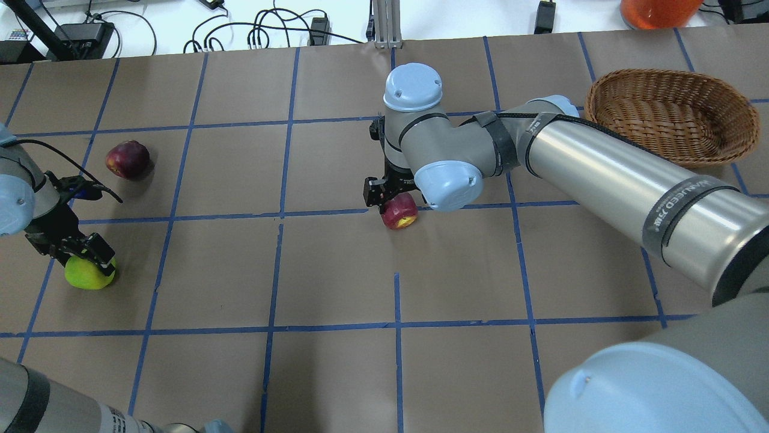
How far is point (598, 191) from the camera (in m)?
0.400
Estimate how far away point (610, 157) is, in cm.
39.9
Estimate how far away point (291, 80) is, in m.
1.042
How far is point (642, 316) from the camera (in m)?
0.770
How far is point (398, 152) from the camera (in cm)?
63.0
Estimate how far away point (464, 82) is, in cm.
101.2
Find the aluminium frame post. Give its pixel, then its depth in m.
(386, 13), 0.974 m
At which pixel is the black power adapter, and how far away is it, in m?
(545, 18), 1.156 m
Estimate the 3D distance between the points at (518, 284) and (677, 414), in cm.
63.9
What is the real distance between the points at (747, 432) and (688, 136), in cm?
92.1
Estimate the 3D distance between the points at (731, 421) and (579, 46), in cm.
105.6
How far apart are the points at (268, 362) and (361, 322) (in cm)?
18.4
